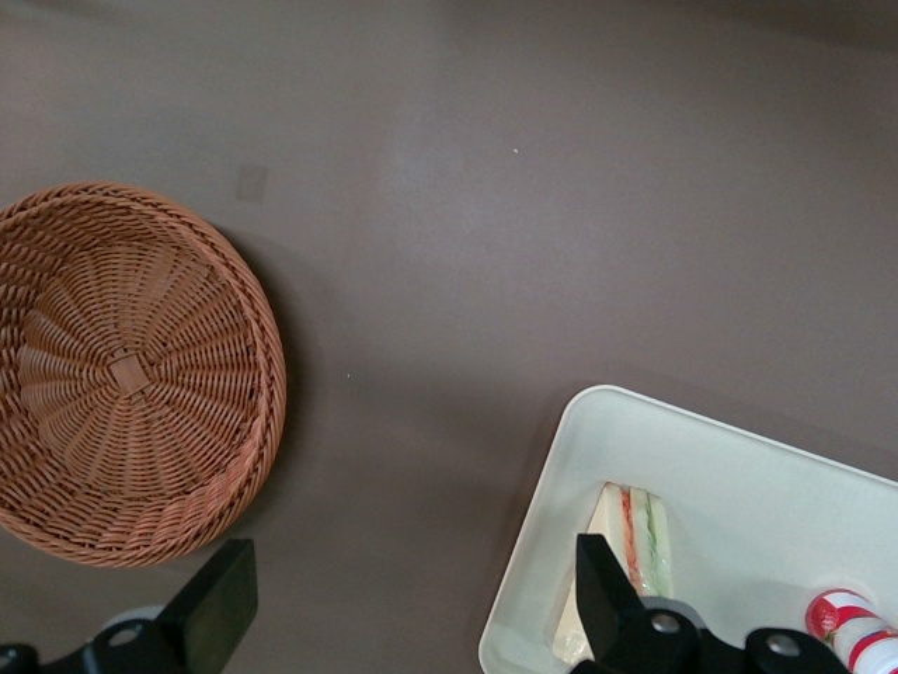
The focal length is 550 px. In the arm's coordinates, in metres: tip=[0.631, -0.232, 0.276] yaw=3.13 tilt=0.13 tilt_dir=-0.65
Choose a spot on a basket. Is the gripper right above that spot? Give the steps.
Basket: at (133, 423)
Where the gripper would land: (472, 380)
Gap right in the image ~ -0.281 m
Gap up in the image ~ -0.035 m
Image right, in the arm's axes = (cos(yaw), sin(yaw)) = (cos(3.13), sin(3.13)) = (-1.000, 0.012)
Image up, in the arm's axes = (-sin(yaw), cos(yaw)) = (-0.012, -1.000)
Move = gap right * image right + gap up * image up = -0.281 * (-1.000, 0.012) + (-0.035) * (-0.012, -1.000) = (0.281, 0.032) m
Goal = tip + move = (0.631, -0.232) + (0.281, 0.032) = (0.912, -0.200) m
Length of the move = sqrt(0.281**2 + 0.032**2) = 0.283 m
Lined up (within 0.02 m)? 0.283 >= 0.02, so no
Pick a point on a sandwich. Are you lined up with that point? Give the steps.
Sandwich: at (634, 539)
Where the gripper would land: (472, 380)
Gap right in the image ~ 0.121 m
Gap up in the image ~ -0.113 m
Image right, in the arm's axes = (cos(yaw), sin(yaw)) = (cos(3.13), sin(3.13)) = (-1.000, 0.012)
Image up, in the arm's axes = (-sin(yaw), cos(yaw)) = (-0.012, -1.000)
Move = gap right * image right + gap up * image up = 0.121 * (-1.000, 0.012) + (-0.113) * (-0.012, -1.000) = (-0.120, 0.114) m
Goal = tip + move = (0.631, -0.232) + (-0.120, 0.114) = (0.511, -0.118) m
Length of the move = sqrt((-0.120)**2 + 0.114**2) = 0.166 m
Lined up (within 0.02 m)? 0.166 >= 0.02, so no
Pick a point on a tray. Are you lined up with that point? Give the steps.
Tray: at (758, 479)
Where the gripper would land: (472, 380)
Gap right in the image ~ 0.221 m
Gap up in the image ~ -0.076 m
Image right, in the arm's axes = (cos(yaw), sin(yaw)) = (cos(3.13), sin(3.13)) = (-1.000, 0.012)
Image up, in the arm's axes = (-sin(yaw), cos(yaw)) = (-0.012, -1.000)
Move = gap right * image right + gap up * image up = 0.221 * (-1.000, 0.012) + (-0.076) * (-0.012, -1.000) = (-0.220, 0.079) m
Goal = tip + move = (0.631, -0.232) + (-0.220, 0.079) = (0.411, -0.153) m
Length of the move = sqrt((-0.220)**2 + 0.079**2) = 0.234 m
Lined up (within 0.02 m)? 0.234 >= 0.02, so no
